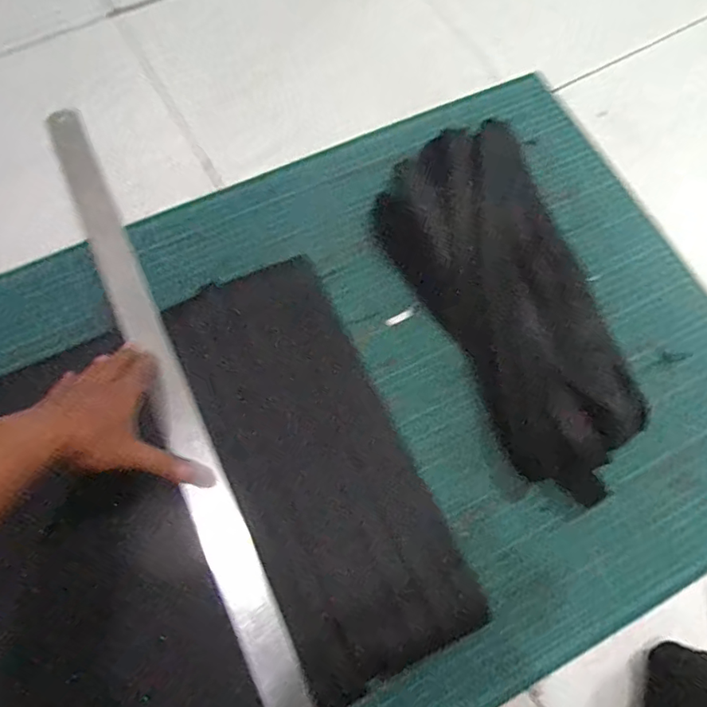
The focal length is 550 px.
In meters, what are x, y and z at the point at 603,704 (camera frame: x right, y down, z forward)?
(0.221, 0.310, 0.484)

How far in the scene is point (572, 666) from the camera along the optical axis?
0.495m

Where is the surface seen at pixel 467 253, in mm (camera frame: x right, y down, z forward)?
(129, -113, 617)

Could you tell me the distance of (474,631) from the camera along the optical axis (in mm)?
499

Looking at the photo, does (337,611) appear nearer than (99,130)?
Yes

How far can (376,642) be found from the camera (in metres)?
0.496

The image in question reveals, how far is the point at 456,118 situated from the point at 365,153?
0.409 feet

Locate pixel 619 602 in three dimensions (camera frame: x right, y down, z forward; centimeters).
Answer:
(24.9, 23.3, 51.4)

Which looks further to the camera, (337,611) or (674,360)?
(674,360)

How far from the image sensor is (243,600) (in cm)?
49.6

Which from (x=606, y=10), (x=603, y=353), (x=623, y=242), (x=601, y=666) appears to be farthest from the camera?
(x=606, y=10)

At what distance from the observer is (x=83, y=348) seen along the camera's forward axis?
562mm

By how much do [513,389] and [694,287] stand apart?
0.255 m

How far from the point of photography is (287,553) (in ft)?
1.709

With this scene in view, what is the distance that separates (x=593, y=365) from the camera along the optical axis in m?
0.568

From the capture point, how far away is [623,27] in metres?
0.783

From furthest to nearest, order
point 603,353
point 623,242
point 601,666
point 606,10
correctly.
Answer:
point 606,10 → point 623,242 → point 603,353 → point 601,666

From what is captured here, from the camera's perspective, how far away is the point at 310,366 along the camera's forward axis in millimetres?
577

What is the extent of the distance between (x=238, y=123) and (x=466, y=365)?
43.0cm

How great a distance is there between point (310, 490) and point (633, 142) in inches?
23.32

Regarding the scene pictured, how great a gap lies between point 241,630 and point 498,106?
670 millimetres

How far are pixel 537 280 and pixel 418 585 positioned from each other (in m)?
0.351

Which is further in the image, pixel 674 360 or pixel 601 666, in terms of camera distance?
pixel 674 360
